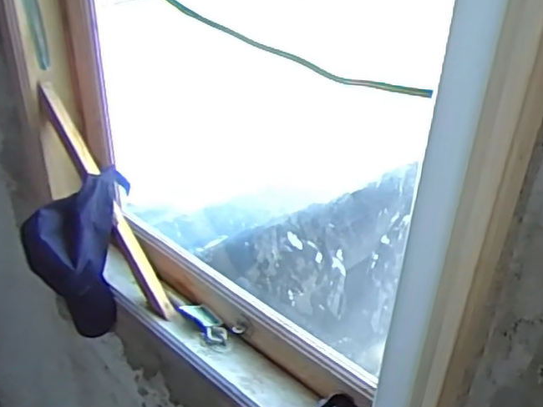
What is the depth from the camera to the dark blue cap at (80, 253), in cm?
91.9
